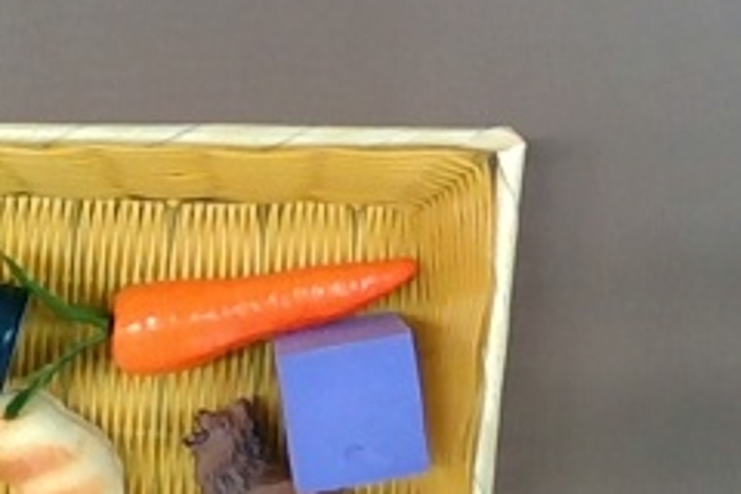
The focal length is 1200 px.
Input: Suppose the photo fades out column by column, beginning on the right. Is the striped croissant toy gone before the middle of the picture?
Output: no
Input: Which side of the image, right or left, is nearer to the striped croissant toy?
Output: left
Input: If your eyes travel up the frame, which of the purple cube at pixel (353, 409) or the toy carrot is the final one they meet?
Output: the toy carrot
